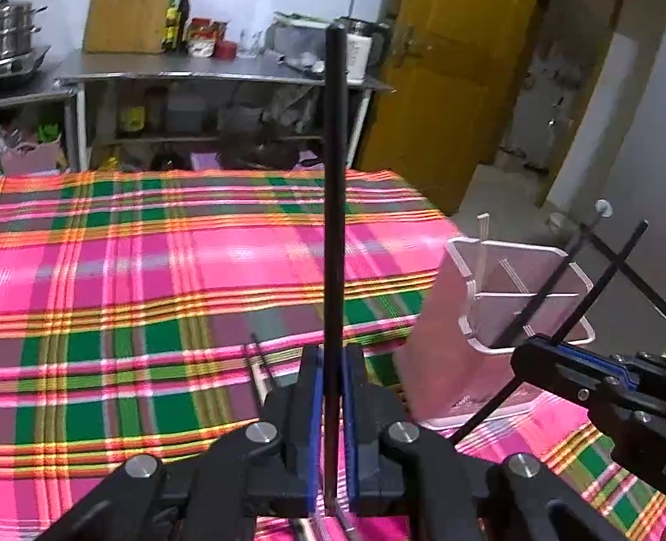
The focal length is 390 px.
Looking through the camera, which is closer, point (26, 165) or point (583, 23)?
point (26, 165)

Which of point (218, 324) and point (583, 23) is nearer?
point (218, 324)

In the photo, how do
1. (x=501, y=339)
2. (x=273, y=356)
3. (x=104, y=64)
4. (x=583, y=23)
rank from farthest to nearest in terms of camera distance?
(x=583, y=23) > (x=104, y=64) > (x=273, y=356) > (x=501, y=339)

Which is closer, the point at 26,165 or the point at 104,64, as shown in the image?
the point at 26,165

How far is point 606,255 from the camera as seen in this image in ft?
3.186

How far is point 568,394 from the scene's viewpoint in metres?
0.134

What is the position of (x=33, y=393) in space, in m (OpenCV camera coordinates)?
(-0.247, 0.105, 0.241)

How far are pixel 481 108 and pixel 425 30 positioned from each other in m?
0.623

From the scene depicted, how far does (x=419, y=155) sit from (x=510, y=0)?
36.81 inches

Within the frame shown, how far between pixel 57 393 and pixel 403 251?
443 mm

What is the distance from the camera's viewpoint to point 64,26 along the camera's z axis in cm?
98.7

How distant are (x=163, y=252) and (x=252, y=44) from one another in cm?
131.6

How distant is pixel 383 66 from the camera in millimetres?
1406

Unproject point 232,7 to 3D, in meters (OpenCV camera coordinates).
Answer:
(-0.401, -1.050, 1.267)

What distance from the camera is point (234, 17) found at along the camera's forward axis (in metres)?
1.299

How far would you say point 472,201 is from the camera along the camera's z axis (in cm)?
249.5

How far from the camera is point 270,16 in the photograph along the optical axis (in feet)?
4.469

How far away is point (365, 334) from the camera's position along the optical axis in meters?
0.394

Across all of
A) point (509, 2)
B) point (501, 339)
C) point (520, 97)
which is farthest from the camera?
point (520, 97)

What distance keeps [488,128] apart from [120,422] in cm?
214.7

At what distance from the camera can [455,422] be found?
1.069 feet

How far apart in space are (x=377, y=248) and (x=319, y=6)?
1.445m

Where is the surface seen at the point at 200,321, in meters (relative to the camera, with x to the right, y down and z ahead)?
(-0.124, 0.048, 0.350)
